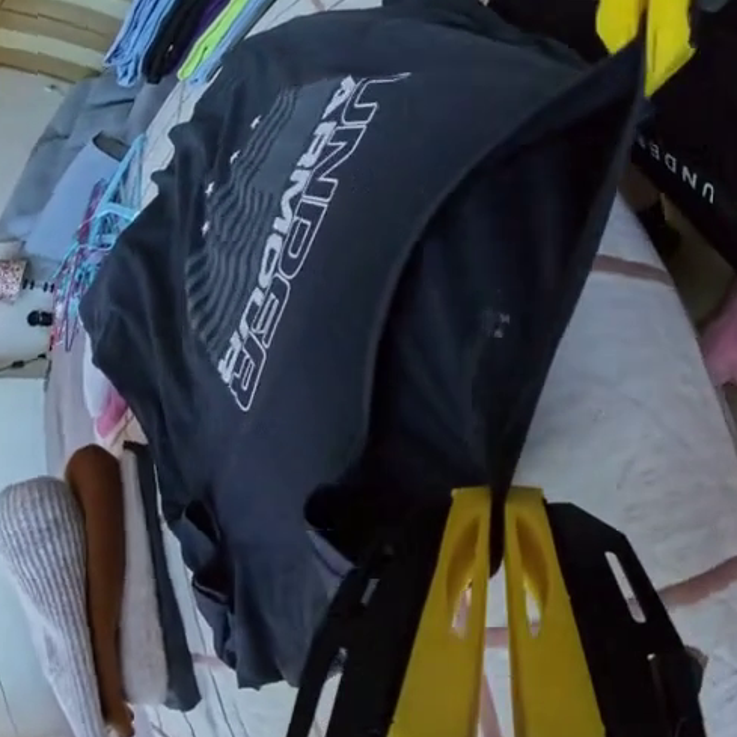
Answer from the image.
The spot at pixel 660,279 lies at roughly 26 cm from the camera.
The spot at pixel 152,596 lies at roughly 52 cm from the camera.
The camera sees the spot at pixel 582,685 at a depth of 5 cm.
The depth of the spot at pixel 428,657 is 6 cm.
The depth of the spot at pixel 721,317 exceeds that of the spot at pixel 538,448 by 13 cm.
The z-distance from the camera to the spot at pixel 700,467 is 19 cm.
